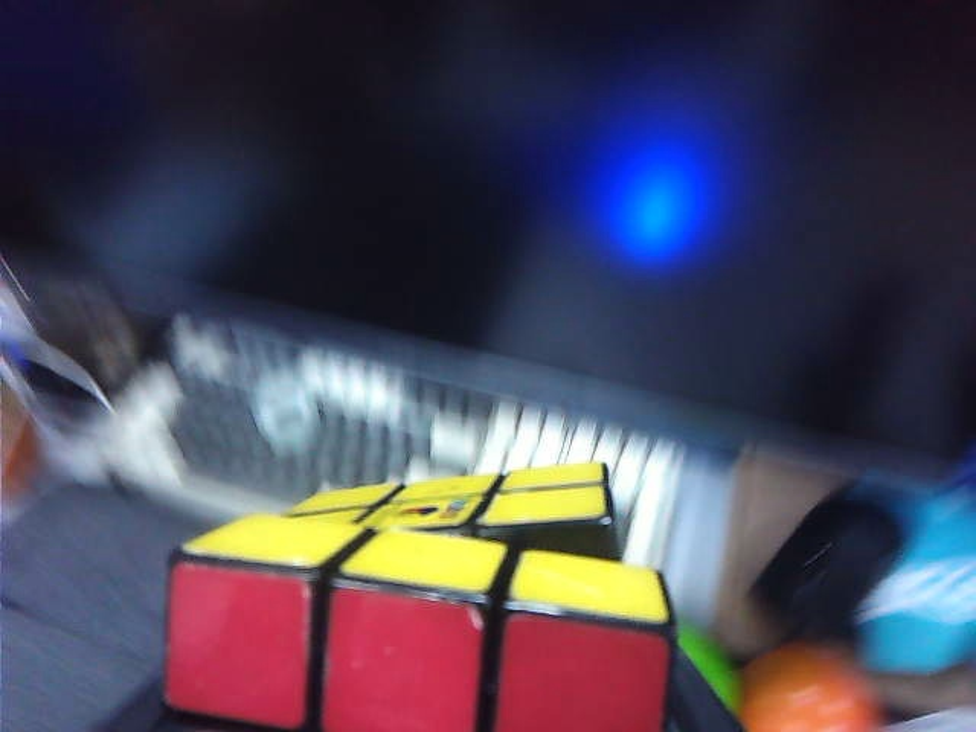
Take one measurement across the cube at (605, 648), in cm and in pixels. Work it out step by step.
Real size ≈ 1.7 cm
Endpoints: (502, 639), (671, 655)
Size in pixels = √((671 - 502)² + (655 - 639)²) = 170 px
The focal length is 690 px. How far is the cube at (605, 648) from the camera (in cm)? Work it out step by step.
Distance from the camera = focal length · real size / size in pixels = 690 · 1.7 / 170 = 6.9 cm
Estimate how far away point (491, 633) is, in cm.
7.1
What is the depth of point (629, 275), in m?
0.339
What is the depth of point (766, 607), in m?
0.465
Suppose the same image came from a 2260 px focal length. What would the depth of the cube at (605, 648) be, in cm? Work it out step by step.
Distance from the camera = focal length · real size / size in pixels = 2260 · 1.7 / 170 = 22.6 cm
